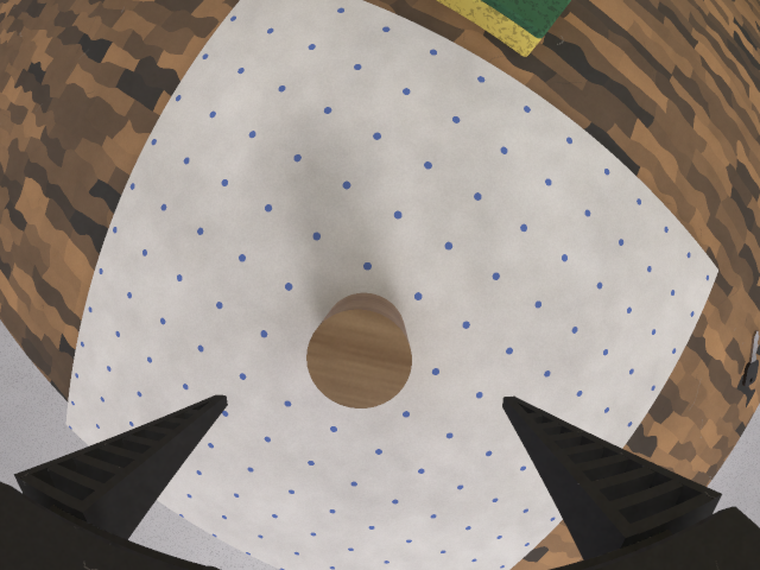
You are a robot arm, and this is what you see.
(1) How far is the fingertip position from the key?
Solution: 11.0 inches.
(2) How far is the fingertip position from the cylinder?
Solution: 1.1 inches.
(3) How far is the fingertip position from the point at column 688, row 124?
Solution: 9.1 inches.
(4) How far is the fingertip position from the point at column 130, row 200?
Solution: 5.7 inches.
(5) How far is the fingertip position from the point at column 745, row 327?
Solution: 10.2 inches.
